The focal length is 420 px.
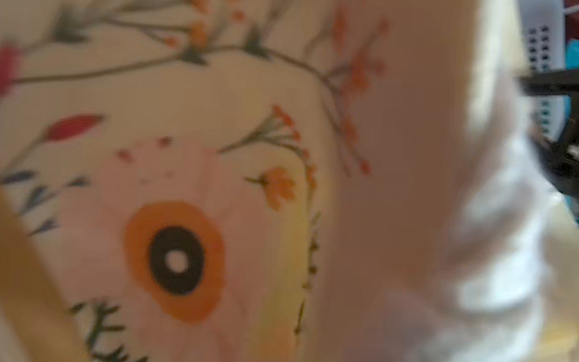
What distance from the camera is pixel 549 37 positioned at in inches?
18.88

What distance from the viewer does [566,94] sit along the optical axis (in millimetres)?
218

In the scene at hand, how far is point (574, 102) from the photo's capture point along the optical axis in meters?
0.22

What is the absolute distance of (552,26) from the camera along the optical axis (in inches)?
18.76

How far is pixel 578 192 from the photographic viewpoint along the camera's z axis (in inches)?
8.26
